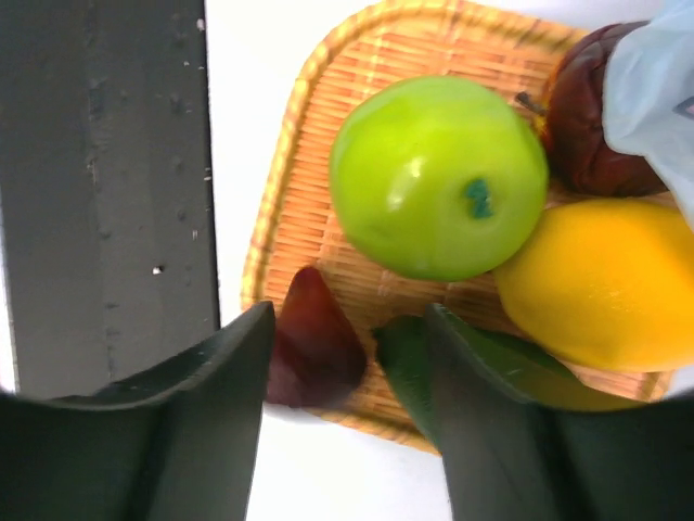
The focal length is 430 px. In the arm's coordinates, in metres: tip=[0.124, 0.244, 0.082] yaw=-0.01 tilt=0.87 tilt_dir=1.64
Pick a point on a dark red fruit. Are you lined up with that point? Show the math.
Dark red fruit: pixel (315, 345)
Where the gripper would land if it went straight down: (359, 295)
Error right in the picture ≈ -0.013 m
Error up in the picture ≈ -0.014 m
Picture right, in the arm's axes = (cos(yaw), sin(yaw)) = (cos(-0.01), sin(-0.01)) = (1.000, -0.010)
Picture up, in the arm's axes = (-sin(yaw), cos(yaw)) = (0.010, 1.000)
Move = error right * picture right + error up * picture up = -0.013 * (1.000, -0.010) + (-0.014) * (0.010, 1.000) = (-0.013, -0.014) m
New position = tip + move = (0.124, 0.244) + (-0.013, -0.014) = (0.111, 0.230) m
Length of the move = sqrt((-0.013)^2 + (-0.014)^2) = 0.019 m
Lined up (within 0.02 m)? 0.019 < 0.02, so yes
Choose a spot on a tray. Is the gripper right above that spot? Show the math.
Tray: pixel (287, 174)
Where the gripper would land if it went straight down: (359, 295)
Error right in the picture ≈ -0.032 m
Error up in the picture ≈ 0.057 m
Picture right, in the arm's axes = (cos(yaw), sin(yaw)) = (cos(-0.01), sin(-0.01)) = (1.000, -0.010)
Picture up, in the arm's axes = (-sin(yaw), cos(yaw)) = (0.010, 1.000)
Move = error right * picture right + error up * picture up = -0.032 * (1.000, -0.010) + 0.057 * (0.010, 1.000) = (-0.031, 0.057) m
New position = tip + move = (0.124, 0.244) + (-0.031, 0.057) = (0.093, 0.301) m
Length of the move = sqrt((-0.031)^2 + 0.057^2) = 0.065 m
Lined up (within 0.02 m)? 0.065 >= 0.02, so no
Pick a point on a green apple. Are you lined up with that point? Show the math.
Green apple: pixel (439, 174)
Where the gripper would land if it went straight down: (359, 295)
Error right in the picture ≈ 0.031 m
Error up in the picture ≈ 0.045 m
Picture right, in the arm's axes = (cos(yaw), sin(yaw)) = (cos(-0.01), sin(-0.01)) = (1.000, -0.010)
Picture up, in the arm's axes = (-sin(yaw), cos(yaw)) = (0.010, 1.000)
Move = error right * picture right + error up * picture up = 0.031 * (1.000, -0.010) + 0.045 * (0.010, 1.000) = (0.031, 0.045) m
New position = tip + move = (0.124, 0.244) + (0.031, 0.045) = (0.155, 0.289) m
Length of the move = sqrt(0.031^2 + 0.045^2) = 0.055 m
Lined up (within 0.02 m)? 0.055 >= 0.02, so no
